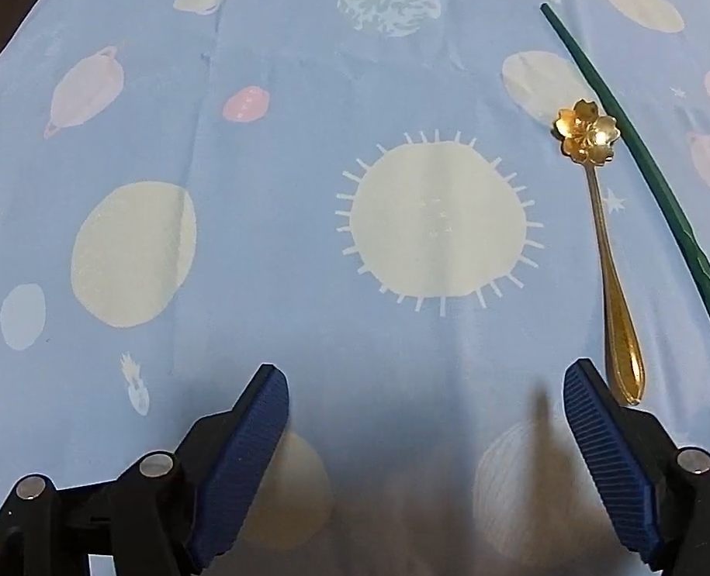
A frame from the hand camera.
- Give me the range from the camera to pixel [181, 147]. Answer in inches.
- 6.7 in
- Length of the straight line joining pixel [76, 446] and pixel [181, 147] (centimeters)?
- 11.5 cm
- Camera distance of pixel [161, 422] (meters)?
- 0.134 m
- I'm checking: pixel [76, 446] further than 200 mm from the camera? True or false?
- false
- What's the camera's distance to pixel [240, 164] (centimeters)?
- 16.7 cm
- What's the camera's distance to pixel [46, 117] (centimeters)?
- 18.2 cm
